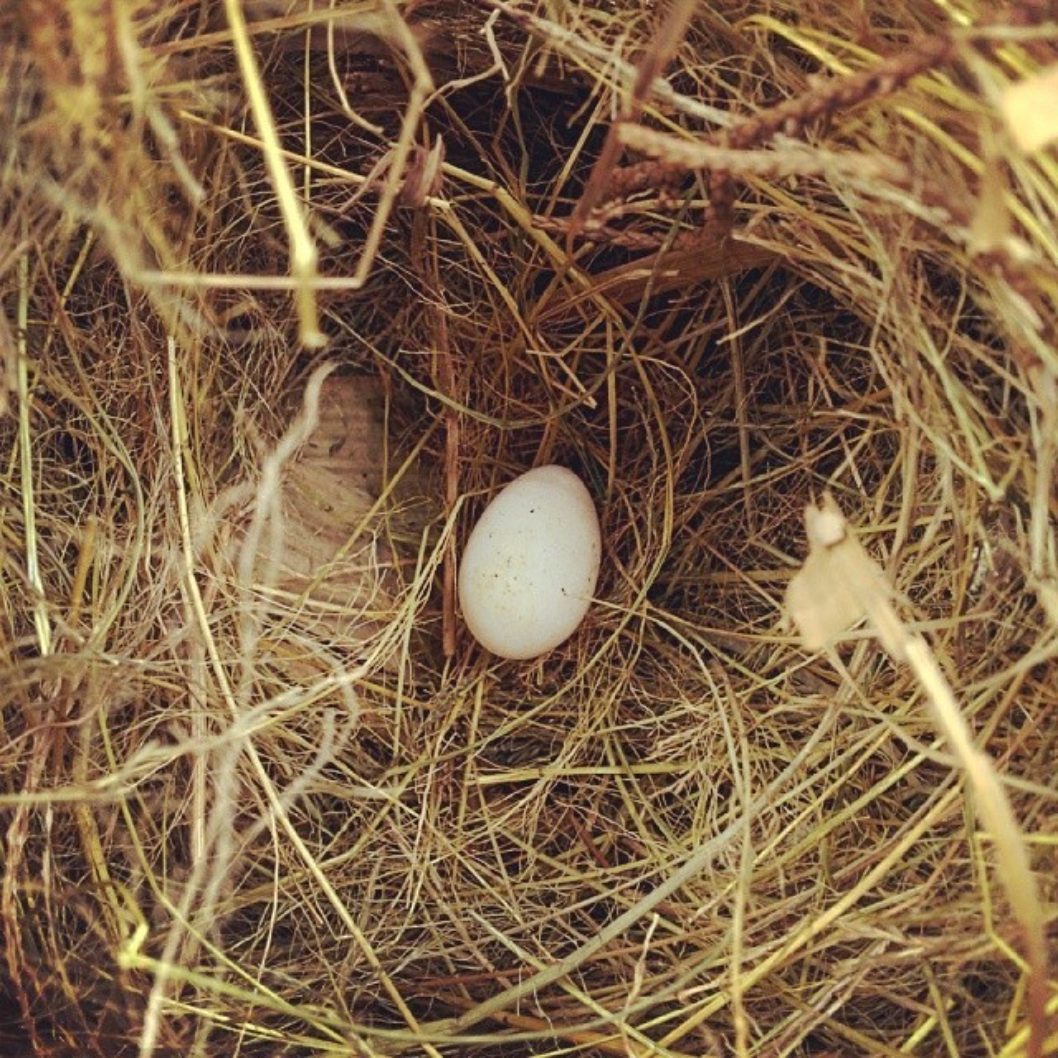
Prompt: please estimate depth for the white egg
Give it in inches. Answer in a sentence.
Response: That's 7 in.

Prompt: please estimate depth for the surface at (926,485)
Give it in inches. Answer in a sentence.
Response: That's 7 in.

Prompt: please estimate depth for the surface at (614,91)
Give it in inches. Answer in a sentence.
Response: That's 6 in.

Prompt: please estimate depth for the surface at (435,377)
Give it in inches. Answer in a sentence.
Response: That's 7 in.

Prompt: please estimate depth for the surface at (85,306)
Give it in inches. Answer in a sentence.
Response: That's 7 in.

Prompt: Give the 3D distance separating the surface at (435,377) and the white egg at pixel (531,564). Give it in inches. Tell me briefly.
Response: About 1 in.

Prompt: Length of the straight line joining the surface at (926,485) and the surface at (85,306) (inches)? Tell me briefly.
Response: Estimated: 3 in.

